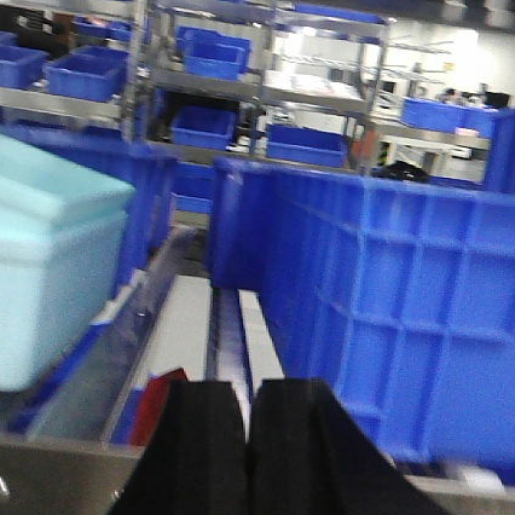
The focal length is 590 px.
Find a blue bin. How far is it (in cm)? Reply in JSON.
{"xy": [437, 314], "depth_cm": 33.5}
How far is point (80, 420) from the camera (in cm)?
34.6
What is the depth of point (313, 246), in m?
0.438
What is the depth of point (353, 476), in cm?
8.1
